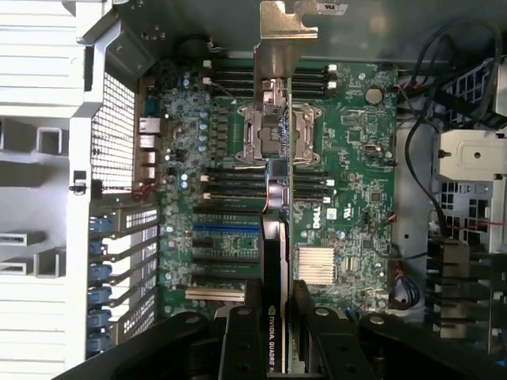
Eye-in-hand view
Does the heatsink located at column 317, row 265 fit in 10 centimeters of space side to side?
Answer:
Yes
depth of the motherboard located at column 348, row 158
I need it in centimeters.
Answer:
Its depth is about 37.9 centimeters.
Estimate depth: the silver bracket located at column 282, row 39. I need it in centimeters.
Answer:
Approximately 14.0 centimeters.
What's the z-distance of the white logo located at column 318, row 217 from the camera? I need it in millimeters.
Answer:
381 millimeters from the camera.
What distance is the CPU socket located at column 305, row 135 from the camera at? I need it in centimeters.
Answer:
About 37.5 centimeters from the camera.
